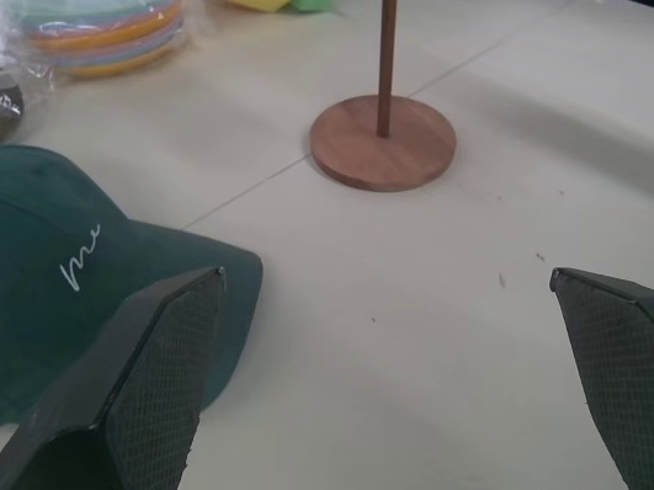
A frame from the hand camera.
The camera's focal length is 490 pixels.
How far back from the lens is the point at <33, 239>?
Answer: 10.8 in
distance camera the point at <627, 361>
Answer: 3.0 in
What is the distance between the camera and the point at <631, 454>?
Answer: 2.9 in
